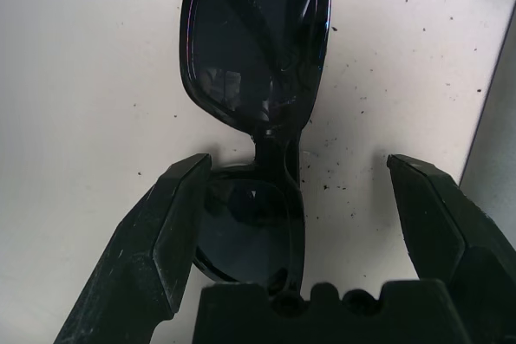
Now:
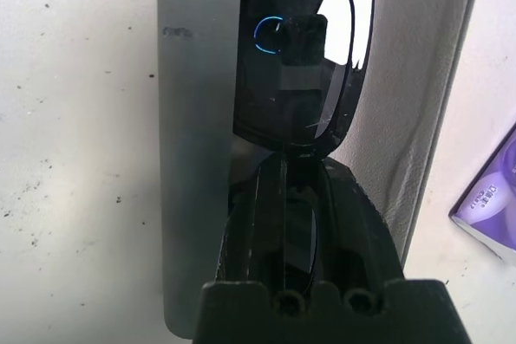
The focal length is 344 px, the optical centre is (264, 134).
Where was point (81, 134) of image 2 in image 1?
[414, 131]
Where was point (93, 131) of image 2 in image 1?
[423, 129]
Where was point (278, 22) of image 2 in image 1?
out of view
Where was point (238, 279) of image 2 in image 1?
on the gripper
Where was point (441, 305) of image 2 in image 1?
on the gripper
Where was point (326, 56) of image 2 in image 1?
out of view
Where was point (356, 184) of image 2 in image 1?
on the gripper
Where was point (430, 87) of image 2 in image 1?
out of view
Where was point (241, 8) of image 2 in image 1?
out of view
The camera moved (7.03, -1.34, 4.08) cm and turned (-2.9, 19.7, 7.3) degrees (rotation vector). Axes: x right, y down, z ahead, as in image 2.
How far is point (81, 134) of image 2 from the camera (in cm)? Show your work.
Match in image 1: (414, 131)
Lens distortion: small
Without the rotation = (414, 131) rotated by (2.9, -19.7, -7.3) degrees = (285, 104)
Parallax in x = 285 - 81 = 204 px
Pixels from centre = 285 - 264 = 21 px
Depth = (focal length * move right - pixels from centre * move ahead) / parallax = (344 * 7.03 - 21 * 4.08) / 204 = (2418.32 - 85.68) / 204 = 2332.64 / 204 = 11.4 cm
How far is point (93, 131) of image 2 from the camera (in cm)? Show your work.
Match in image 1: (423, 129)
Lens distortion: small
Without the rotation = (423, 129) rotated by (2.9, -19.7, -7.3) degrees = (293, 101)
Parallax in x = 293 - 93 = 200 px
Pixels from centre = 293 - 264 = 29 px
Depth = (focal length * move right - pixels from centre * move ahead) / parallax = (344 * 7.03 - 29 * 4.08) / 200 = (2418.32 - 118.32) / 200 = 2300 / 200 = 11.5 cm
